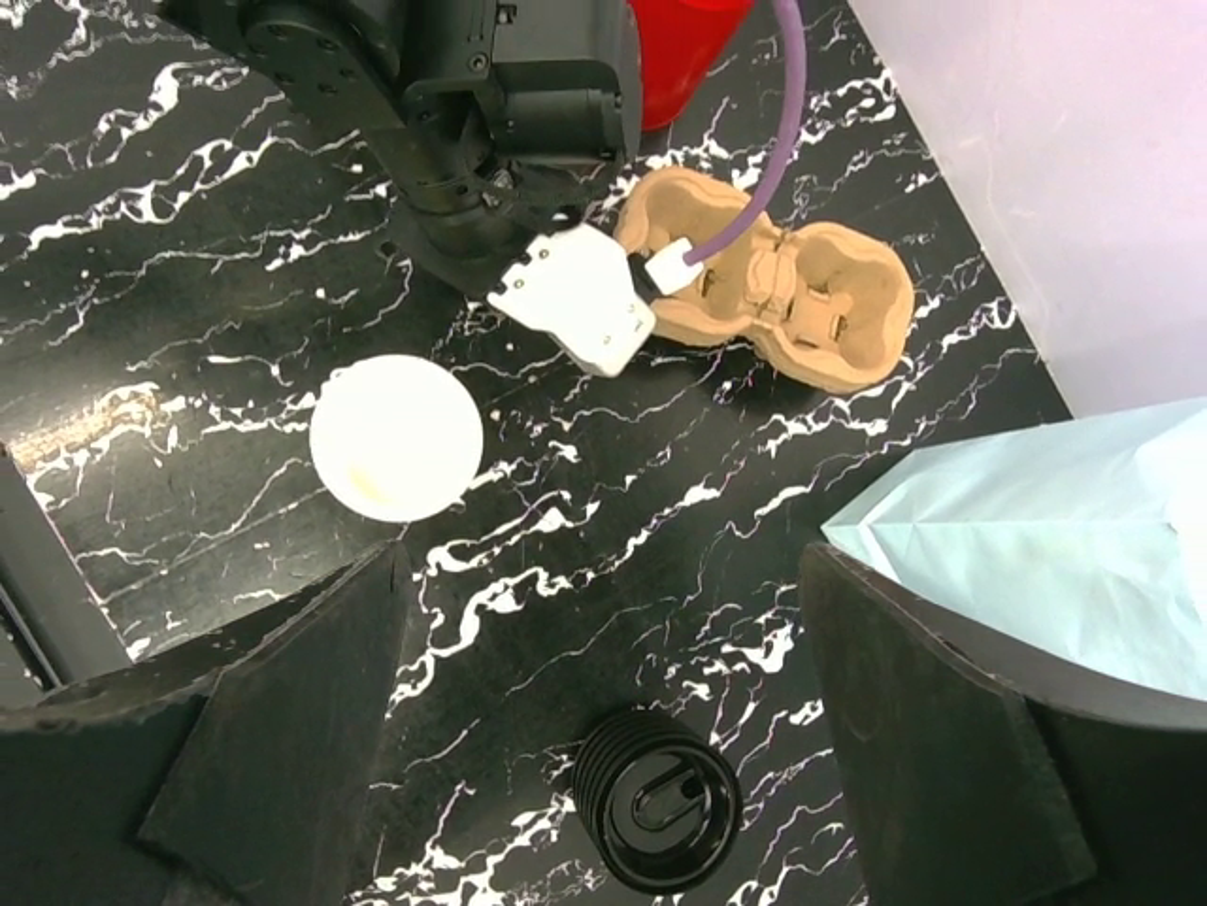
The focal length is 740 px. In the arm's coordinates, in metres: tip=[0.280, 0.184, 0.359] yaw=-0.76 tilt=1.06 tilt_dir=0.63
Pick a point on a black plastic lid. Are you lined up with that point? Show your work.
Black plastic lid: pixel (655, 793)
Going straight down, the gripper lands at: (450, 574)
Error right in the image ≈ 0.116 m
Error up in the image ≈ -0.130 m
Image right, in the arm's axes = (cos(yaw), sin(yaw)) = (cos(-0.76), sin(-0.76)) = (0.725, -0.689)
Image up, in the arm's axes = (-sin(yaw), cos(yaw)) = (0.689, 0.725)
Move = error right × image right + error up × image up = 0.116 × (0.725, -0.689) + (-0.130) × (0.689, 0.725) = (-0.005, -0.174) m
Target = tip + move = (0.280, 0.184) + (-0.005, -0.174) = (0.275, 0.010) m
Distance to move = √((-0.005)² + (-0.174)²) = 0.174 m
Lined up (within 0.02 m)? 0.174 ≥ 0.02, so no
